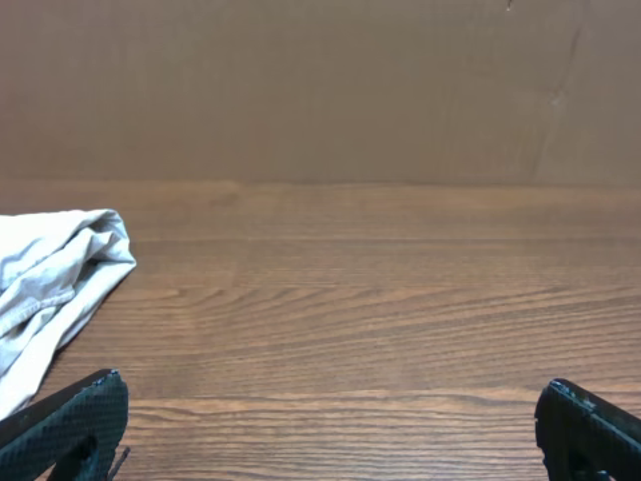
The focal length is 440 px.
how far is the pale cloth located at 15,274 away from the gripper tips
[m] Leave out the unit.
0.314

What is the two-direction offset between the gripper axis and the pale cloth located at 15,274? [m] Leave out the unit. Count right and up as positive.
-0.230, -0.085

